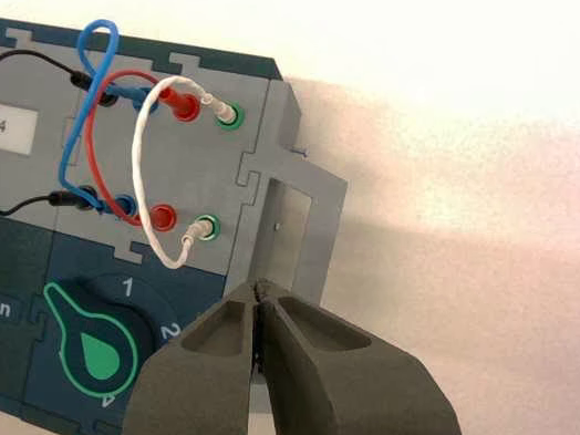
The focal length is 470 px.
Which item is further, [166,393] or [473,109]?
[473,109]

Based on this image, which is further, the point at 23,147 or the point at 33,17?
the point at 33,17

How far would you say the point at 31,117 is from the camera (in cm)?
24.6

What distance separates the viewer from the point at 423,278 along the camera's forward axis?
310mm

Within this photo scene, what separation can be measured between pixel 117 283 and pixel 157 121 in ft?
0.29

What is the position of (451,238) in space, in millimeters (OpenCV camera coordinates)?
(98, 13, 307)

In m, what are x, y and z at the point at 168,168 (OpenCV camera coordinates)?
(-0.063, -0.025, 0.239)

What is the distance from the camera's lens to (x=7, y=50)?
246 millimetres

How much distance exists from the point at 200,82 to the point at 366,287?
167mm

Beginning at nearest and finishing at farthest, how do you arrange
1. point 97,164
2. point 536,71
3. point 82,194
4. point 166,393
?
point 166,393
point 82,194
point 97,164
point 536,71

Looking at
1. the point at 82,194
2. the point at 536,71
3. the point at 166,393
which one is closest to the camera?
the point at 166,393

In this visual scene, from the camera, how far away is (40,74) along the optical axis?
245 millimetres

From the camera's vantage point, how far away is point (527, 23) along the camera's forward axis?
0.987ft

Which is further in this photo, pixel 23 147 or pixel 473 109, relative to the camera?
pixel 473 109

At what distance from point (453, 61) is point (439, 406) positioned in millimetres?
273

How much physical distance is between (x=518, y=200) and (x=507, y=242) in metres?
0.03

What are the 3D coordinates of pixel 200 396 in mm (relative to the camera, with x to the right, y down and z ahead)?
(-14, 28, 72)

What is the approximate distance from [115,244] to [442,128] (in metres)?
0.21

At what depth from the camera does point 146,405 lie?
0.07 meters

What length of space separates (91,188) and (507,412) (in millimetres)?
281

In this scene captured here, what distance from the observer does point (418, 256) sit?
31.0 centimetres

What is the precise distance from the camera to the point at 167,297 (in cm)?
24.0

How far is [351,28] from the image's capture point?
31.0 cm
